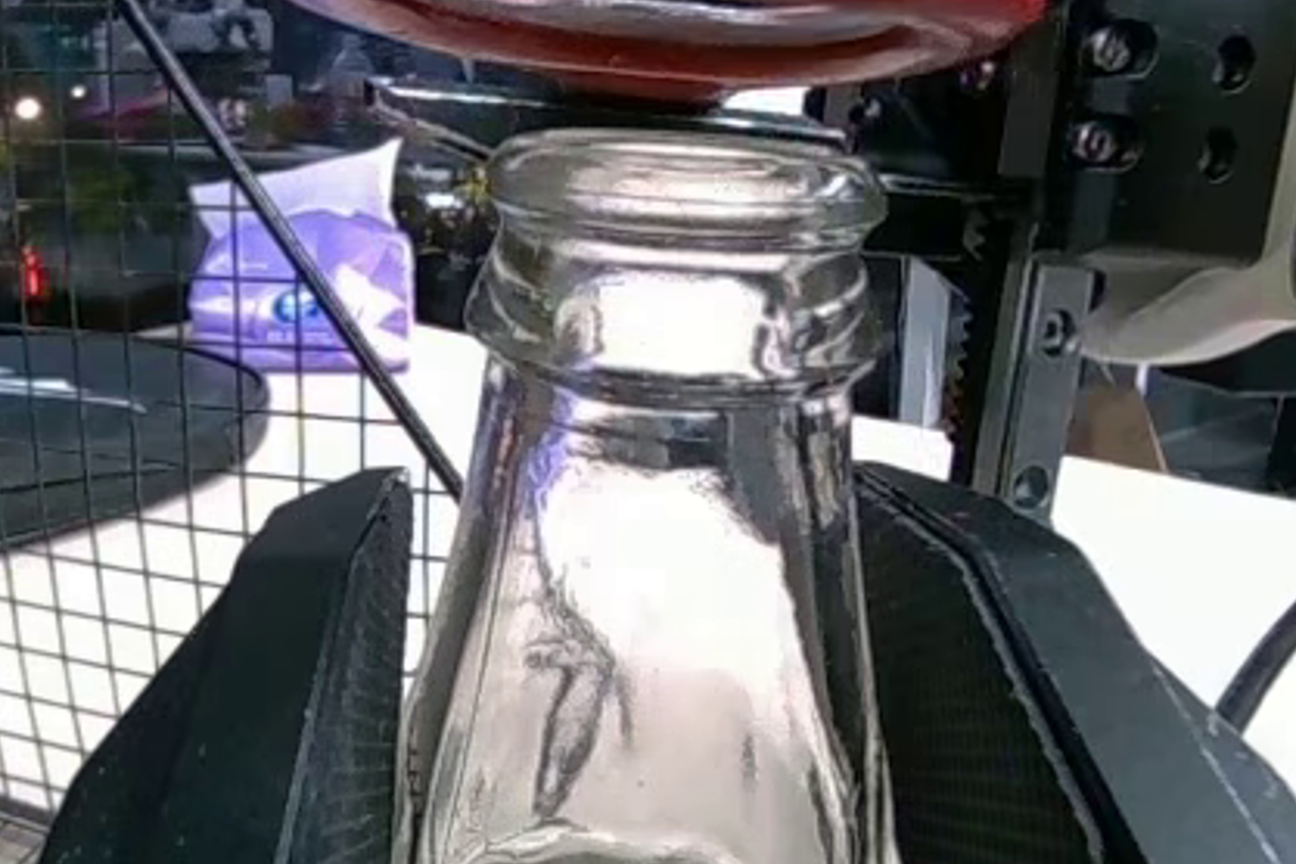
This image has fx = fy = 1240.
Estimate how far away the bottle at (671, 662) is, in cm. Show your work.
True size ≈ 3.3 cm
Opposite edges: (429, 639), (868, 681)
Size in pixels = √((868 - 429)² + (681 - 639)²) = 441 px
Distance = focal length × true size / size in pixels = 1240 × 3.3 / 441 = 9.3 cm
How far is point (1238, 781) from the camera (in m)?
0.06
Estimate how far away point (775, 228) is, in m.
0.09
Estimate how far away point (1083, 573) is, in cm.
8.0
